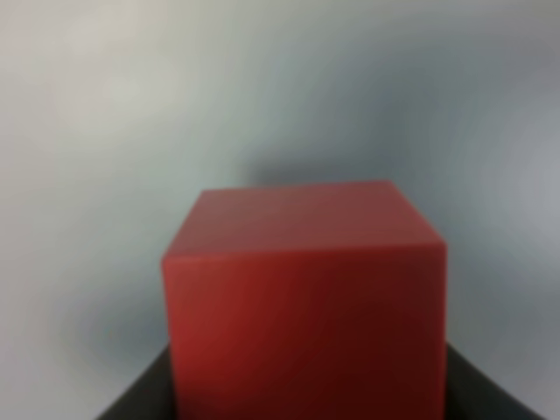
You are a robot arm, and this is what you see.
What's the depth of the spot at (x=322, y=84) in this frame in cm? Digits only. 16.3
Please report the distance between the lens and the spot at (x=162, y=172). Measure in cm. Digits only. 16.3
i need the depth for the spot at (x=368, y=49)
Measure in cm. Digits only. 16.2
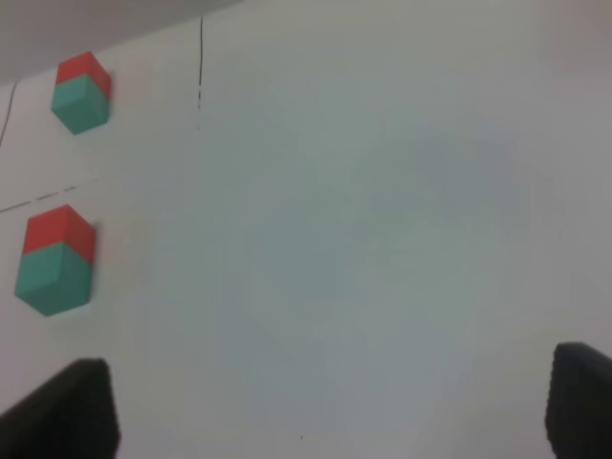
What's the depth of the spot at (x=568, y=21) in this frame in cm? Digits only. 54.6
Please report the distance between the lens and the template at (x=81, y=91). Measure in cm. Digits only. 59.7
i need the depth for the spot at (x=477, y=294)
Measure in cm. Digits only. 40.2
